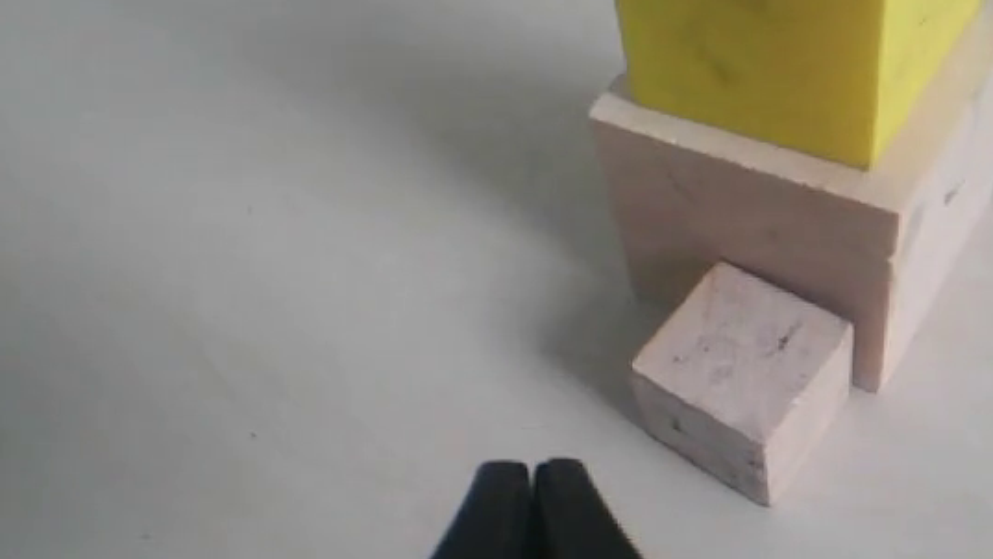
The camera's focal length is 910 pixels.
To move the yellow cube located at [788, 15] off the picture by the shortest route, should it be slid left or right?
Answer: right
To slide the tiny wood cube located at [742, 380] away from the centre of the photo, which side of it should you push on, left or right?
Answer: left
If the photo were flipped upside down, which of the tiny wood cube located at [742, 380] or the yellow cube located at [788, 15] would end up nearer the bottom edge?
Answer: the yellow cube
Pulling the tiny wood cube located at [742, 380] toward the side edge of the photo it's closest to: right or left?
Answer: right
